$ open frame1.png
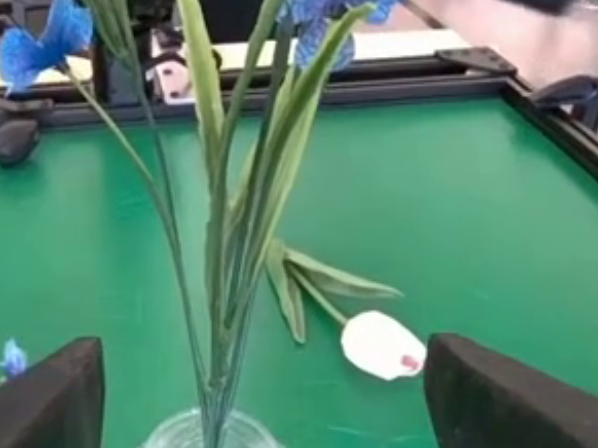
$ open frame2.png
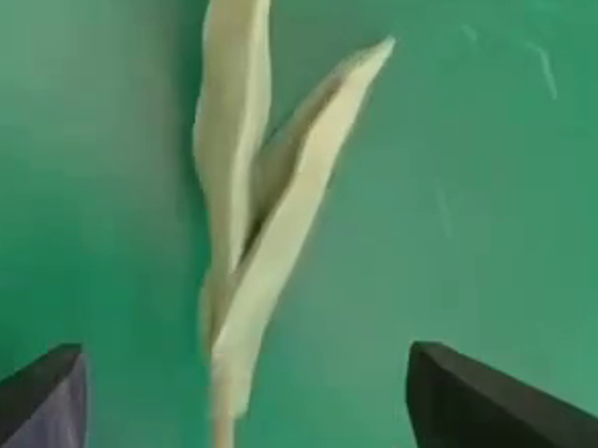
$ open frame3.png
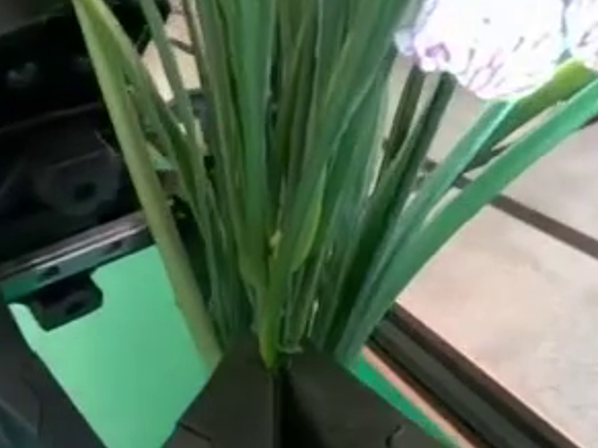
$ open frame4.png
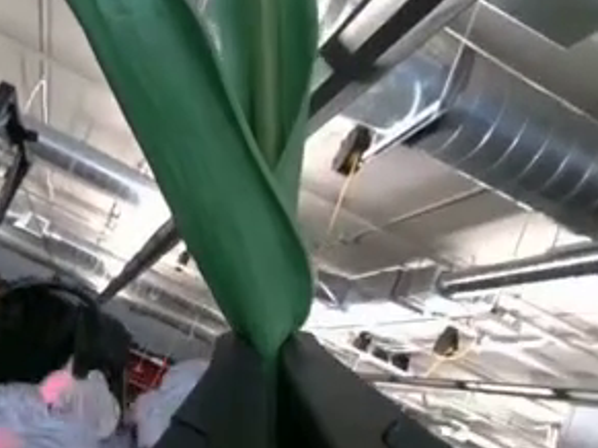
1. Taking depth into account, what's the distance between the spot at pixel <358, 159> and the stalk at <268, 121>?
Around 360.3 cm.
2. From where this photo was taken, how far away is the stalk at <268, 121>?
Around 10.5 cm.
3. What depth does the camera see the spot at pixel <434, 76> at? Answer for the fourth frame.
Around 278.2 cm.
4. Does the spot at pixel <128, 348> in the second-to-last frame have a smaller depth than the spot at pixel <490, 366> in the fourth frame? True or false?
True.
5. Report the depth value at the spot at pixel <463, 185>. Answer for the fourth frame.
Around 404.2 cm.
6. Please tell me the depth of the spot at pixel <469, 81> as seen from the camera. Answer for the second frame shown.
Around 18.8 cm.
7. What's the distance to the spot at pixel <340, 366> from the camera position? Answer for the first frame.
Around 38.0 cm.
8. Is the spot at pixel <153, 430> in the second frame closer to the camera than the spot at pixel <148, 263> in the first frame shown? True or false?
True.
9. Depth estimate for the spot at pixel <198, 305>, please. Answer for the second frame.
Around 16.2 cm.
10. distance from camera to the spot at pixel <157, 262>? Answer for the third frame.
Around 41.7 cm.
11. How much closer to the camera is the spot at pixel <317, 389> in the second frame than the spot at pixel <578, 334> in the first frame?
24.6 cm.
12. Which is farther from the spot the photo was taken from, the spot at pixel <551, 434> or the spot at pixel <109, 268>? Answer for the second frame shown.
The spot at pixel <109, 268>.
